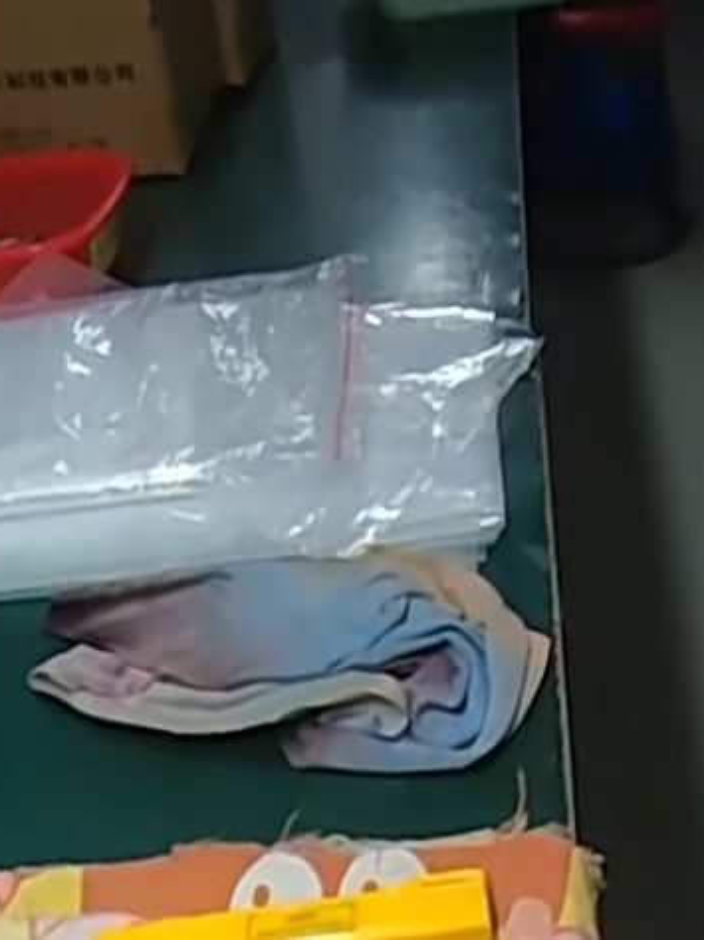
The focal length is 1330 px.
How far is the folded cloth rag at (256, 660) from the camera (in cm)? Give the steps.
Edge pixels: (30, 670), (545, 666)
Actual size ≈ 18.4 cm
Apparent size = √((545 − 30)² + (670 − 666)²) = 515 px
Depth = focal length × actual size ÷ apparent size = 1330 × 18.4 ÷ 515 = 47.5 cm
